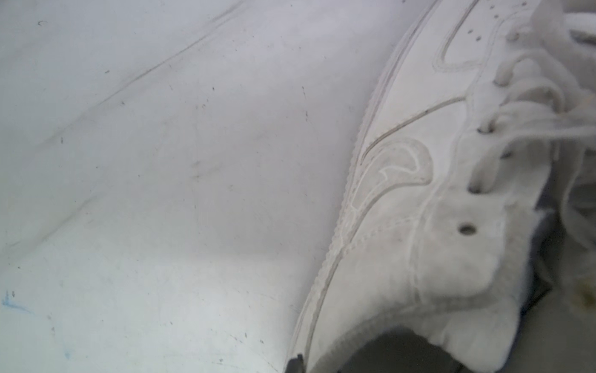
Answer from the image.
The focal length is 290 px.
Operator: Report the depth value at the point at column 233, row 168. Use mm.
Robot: approx. 176mm
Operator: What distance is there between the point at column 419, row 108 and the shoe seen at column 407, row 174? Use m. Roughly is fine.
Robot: approx. 0.03m
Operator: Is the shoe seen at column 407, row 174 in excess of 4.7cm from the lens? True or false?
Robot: true
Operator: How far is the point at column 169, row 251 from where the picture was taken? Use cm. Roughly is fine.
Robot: approx. 18cm
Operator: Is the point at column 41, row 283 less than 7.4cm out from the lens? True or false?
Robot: false
